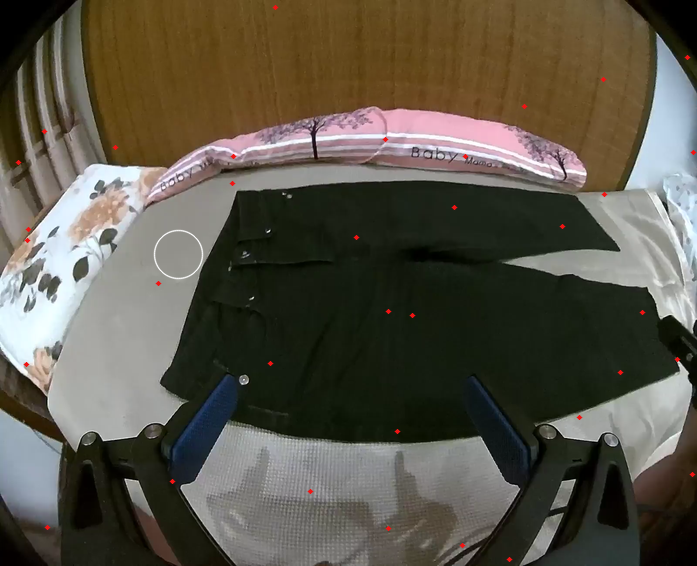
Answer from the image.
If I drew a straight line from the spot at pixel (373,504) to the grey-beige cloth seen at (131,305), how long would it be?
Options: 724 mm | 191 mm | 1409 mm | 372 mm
372 mm
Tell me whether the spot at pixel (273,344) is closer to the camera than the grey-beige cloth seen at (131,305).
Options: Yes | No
Yes
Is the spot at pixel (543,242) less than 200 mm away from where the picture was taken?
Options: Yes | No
No
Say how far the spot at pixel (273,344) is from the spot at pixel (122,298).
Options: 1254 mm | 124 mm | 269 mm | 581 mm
269 mm
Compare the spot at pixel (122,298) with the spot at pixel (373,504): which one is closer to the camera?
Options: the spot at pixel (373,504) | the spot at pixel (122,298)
the spot at pixel (373,504)
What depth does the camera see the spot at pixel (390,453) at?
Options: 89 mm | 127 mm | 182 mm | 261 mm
182 mm
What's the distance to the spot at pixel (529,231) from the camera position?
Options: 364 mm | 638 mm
364 mm
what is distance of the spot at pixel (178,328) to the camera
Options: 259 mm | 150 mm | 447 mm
259 mm
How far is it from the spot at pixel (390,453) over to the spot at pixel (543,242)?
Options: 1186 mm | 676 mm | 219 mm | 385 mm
385 mm
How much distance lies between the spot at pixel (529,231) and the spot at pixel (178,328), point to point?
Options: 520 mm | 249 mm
520 mm
